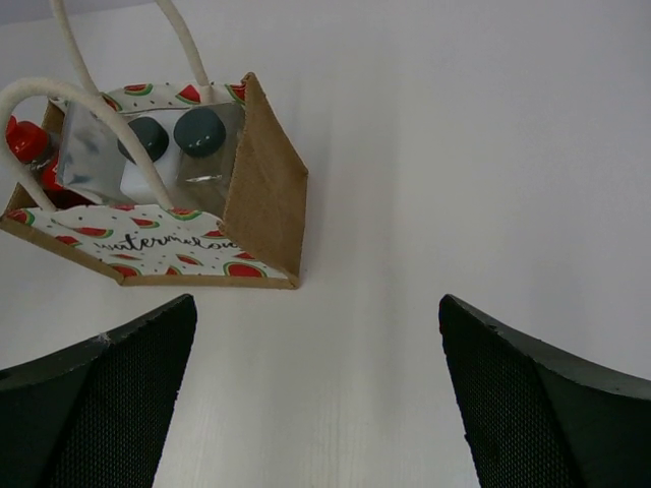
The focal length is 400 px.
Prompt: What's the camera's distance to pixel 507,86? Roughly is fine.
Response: 44 cm

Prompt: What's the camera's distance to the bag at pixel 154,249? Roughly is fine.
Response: 36 cm

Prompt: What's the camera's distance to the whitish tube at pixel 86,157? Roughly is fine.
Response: 29 cm

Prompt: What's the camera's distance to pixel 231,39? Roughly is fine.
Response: 56 cm

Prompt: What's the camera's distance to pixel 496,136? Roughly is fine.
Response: 42 cm

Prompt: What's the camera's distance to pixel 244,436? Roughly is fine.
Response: 37 cm

